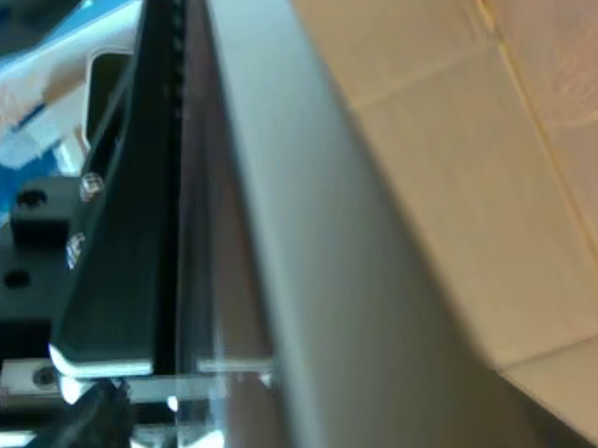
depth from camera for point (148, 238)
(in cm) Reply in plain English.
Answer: The camera is separated from point (148, 238) by 10.3 centimeters.
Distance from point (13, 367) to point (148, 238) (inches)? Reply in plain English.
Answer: Measured point to point, point (148, 238) and point (13, 367) are 2.1 inches apart.
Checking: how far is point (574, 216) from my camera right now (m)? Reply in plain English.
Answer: The camera is separated from point (574, 216) by 0.708 meters.
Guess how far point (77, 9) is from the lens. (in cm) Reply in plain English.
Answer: Point (77, 9) sits 75.9 centimeters from the camera.
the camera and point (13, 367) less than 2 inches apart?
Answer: No.
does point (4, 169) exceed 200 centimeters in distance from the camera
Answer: No.
